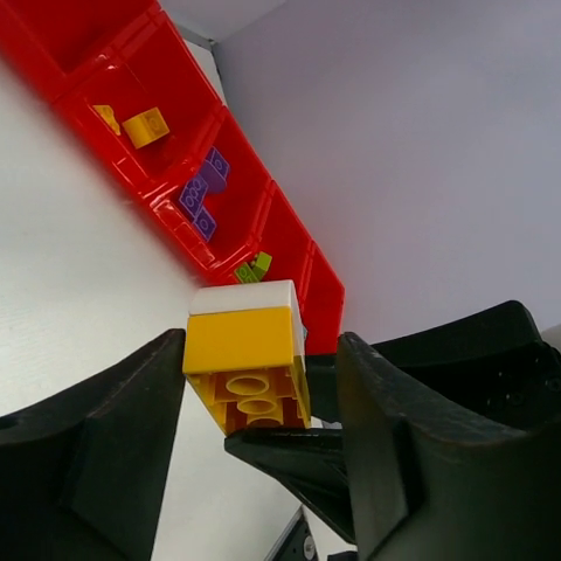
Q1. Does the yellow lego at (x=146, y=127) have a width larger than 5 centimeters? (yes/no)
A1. no

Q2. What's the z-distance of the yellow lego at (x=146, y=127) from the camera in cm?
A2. From where the picture was taken, the yellow lego at (x=146, y=127) is about 50.5 centimeters away.

